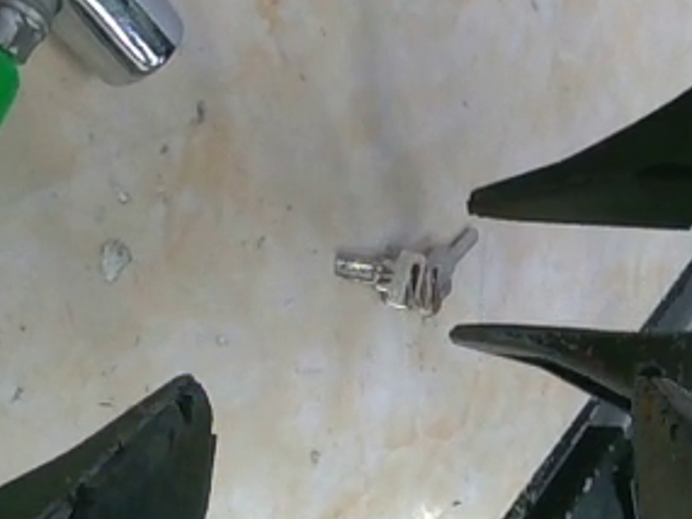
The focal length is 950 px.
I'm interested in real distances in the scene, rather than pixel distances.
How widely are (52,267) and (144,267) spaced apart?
24mm

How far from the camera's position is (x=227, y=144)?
24.0cm

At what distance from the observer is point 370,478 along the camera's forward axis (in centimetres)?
29.3

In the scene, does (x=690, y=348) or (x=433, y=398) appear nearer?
(x=690, y=348)

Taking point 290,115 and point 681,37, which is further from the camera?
point 681,37

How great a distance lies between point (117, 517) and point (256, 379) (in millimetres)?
144

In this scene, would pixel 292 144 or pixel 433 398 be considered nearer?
pixel 292 144

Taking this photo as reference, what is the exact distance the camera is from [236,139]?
0.244 metres

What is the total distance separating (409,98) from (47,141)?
0.138 metres

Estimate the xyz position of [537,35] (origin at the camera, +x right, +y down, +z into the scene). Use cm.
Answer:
(7.9, -9.2, 38.5)

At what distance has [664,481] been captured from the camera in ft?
0.408

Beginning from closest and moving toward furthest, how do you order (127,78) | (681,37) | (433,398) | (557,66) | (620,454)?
(127,78), (433,398), (557,66), (620,454), (681,37)

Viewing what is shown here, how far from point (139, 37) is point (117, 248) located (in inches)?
1.86

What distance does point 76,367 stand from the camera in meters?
0.205

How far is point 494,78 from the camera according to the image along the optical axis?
13.92 inches

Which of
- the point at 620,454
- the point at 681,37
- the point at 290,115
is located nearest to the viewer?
the point at 290,115

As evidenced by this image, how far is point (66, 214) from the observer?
203mm

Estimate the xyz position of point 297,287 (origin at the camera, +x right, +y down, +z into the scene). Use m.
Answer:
(-0.013, 0.008, 0.263)

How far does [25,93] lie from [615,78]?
12.97 inches

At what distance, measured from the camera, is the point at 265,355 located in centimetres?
25.3

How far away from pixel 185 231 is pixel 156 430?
111 mm

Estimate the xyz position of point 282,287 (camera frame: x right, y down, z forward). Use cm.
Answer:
(-1.7, 0.8, 25.8)

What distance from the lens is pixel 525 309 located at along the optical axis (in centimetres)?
37.8
